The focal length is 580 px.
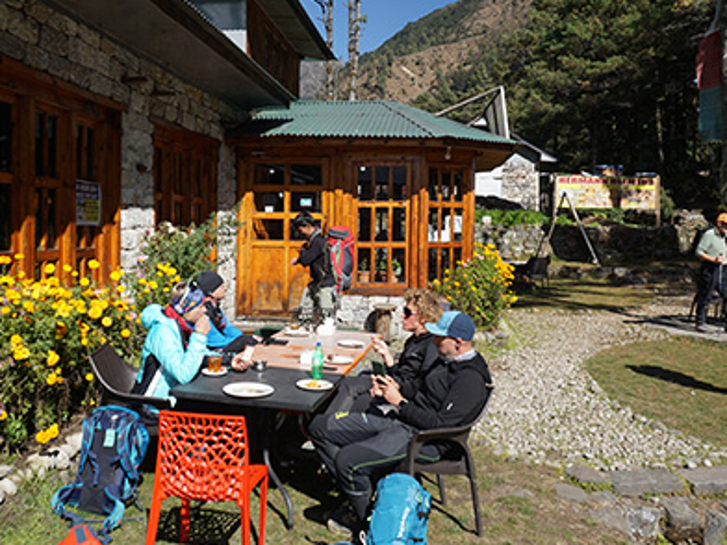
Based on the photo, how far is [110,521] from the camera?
11.8 feet

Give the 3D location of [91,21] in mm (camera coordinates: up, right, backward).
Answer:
(2481, -2682, -5489)

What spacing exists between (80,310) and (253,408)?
1.54m

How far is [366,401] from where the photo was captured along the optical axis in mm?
4494

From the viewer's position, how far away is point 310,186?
394 inches

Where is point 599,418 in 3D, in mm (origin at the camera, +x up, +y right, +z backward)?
(-1506, 2461, -6195)

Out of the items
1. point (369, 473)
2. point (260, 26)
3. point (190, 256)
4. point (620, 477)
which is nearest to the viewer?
point (369, 473)

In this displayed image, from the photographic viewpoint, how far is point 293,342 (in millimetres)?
5403

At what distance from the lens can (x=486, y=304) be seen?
9391 mm

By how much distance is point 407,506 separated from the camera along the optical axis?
3.33 m

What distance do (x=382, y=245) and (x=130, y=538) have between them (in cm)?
705

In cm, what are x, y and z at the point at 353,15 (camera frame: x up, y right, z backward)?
(1139, -46, -2491)

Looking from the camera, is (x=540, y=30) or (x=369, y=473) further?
(x=540, y=30)

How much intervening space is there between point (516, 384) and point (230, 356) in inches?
157

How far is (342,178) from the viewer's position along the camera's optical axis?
32.5 feet

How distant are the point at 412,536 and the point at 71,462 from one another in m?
2.58

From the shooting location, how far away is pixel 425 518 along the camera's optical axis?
11.2ft

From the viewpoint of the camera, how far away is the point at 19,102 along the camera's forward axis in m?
4.79

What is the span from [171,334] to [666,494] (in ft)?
12.6

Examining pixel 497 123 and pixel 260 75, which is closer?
pixel 260 75

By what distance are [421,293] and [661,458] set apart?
268 centimetres

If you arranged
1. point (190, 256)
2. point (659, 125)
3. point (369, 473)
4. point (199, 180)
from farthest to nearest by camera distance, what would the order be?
point (659, 125) → point (199, 180) → point (190, 256) → point (369, 473)

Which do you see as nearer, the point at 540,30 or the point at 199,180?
the point at 199,180
